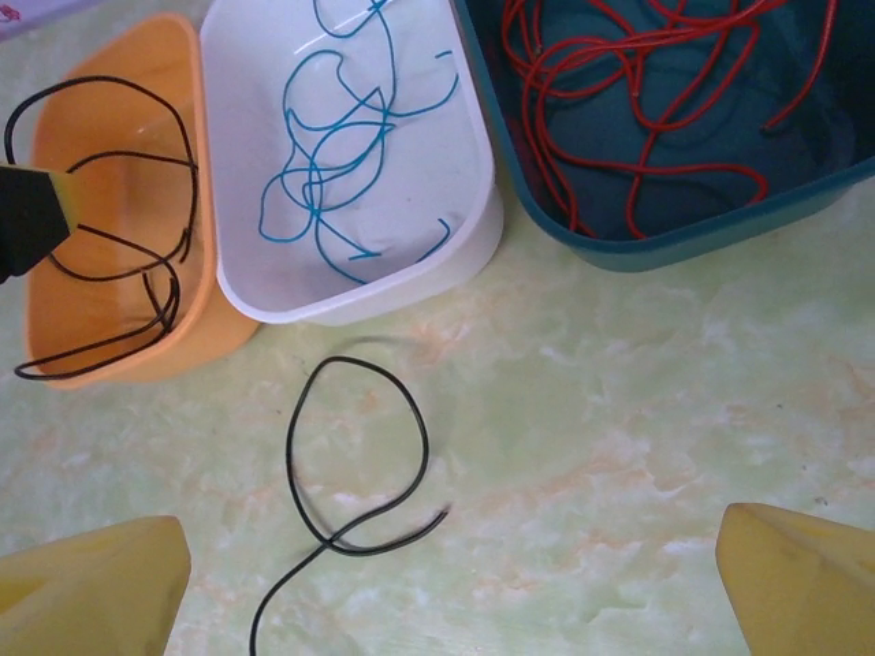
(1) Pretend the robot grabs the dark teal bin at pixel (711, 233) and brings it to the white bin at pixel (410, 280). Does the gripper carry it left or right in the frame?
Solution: left
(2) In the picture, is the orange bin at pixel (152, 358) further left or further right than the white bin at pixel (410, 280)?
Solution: left
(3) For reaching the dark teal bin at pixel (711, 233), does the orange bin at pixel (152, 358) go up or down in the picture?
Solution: up
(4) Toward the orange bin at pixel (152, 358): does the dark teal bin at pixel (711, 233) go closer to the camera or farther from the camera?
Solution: farther
